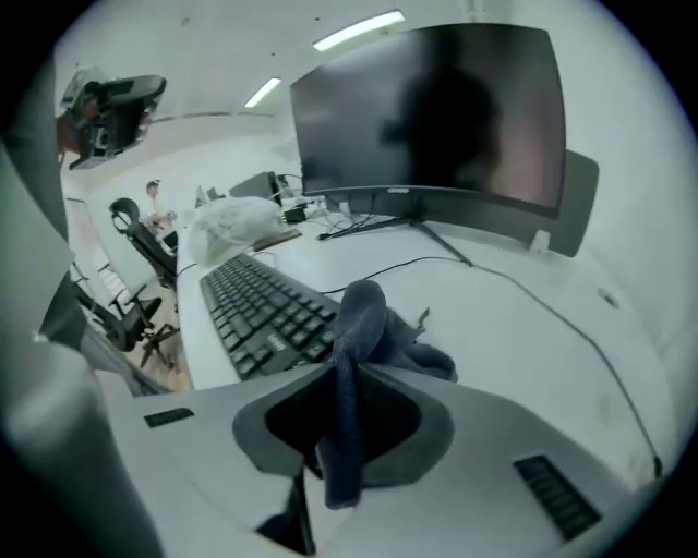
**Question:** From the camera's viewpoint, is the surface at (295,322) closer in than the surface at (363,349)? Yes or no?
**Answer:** No

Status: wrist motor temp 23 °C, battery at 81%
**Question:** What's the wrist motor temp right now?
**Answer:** The wrist motor is at 23 °C.

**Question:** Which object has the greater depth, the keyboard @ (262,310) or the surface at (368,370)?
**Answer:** The keyboard @ (262,310)

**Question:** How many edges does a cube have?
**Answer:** A cube has 12 edges.

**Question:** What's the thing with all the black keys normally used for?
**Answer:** Typing on a computer

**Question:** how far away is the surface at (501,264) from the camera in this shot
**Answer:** About 9.5 in

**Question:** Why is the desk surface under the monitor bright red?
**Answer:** It isn't red, the desk surface is white.

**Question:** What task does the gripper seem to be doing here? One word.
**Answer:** Grasping

